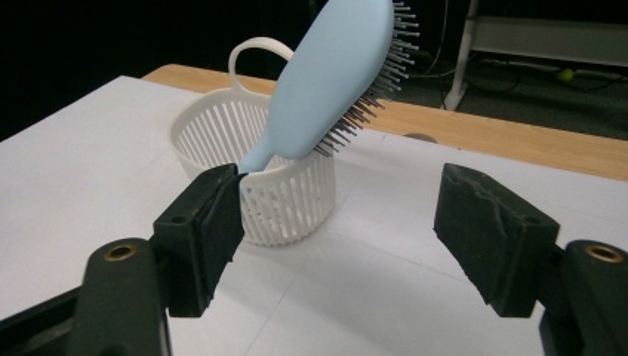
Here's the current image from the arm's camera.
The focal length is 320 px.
The spot at (576,223) sits 10in from the camera.
The spot at (271,202) sits 9in from the camera.
The spot at (243,294) sits 10in from the camera.
The spot at (245,46) sits 10in from the camera.
The spot at (58,88) sits 42in from the camera.
The spot at (211,325) sits 9in from the camera.
The estimated distance from the spot at (211,325) to the spot at (576,223) is 12in.
